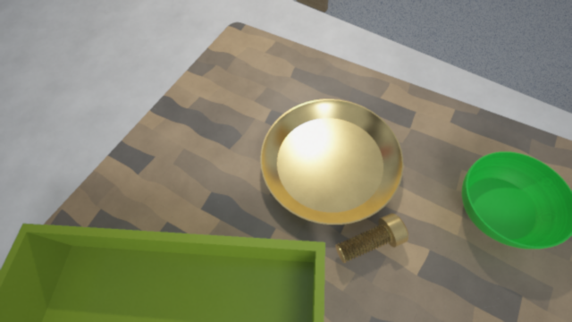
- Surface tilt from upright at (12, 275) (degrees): 0 deg
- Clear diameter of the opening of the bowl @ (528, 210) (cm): 9.4 cm
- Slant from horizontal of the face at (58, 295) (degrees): 1 deg
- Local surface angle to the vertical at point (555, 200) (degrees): 22 deg
